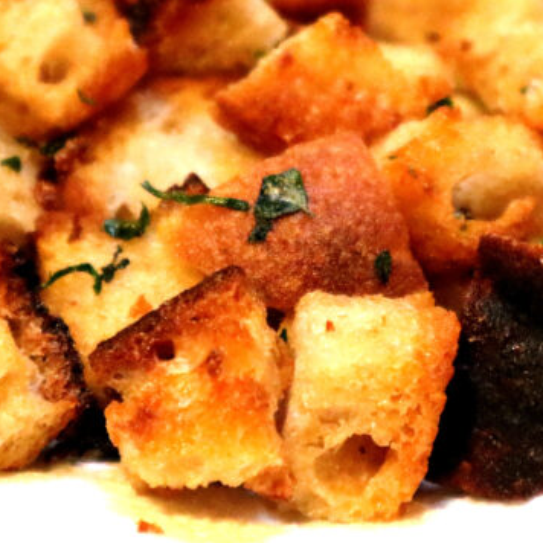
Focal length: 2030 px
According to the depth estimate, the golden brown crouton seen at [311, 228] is 20.6 cm from the camera.
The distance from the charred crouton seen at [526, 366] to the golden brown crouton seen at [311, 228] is 2.6 cm.
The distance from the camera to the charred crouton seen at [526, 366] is 19.8 cm.
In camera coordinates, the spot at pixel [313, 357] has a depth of 19.6 cm.
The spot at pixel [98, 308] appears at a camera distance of 21.1 cm.
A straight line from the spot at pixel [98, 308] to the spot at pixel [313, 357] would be 2.7 cm long.
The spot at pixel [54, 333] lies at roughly 20.9 cm from the camera.
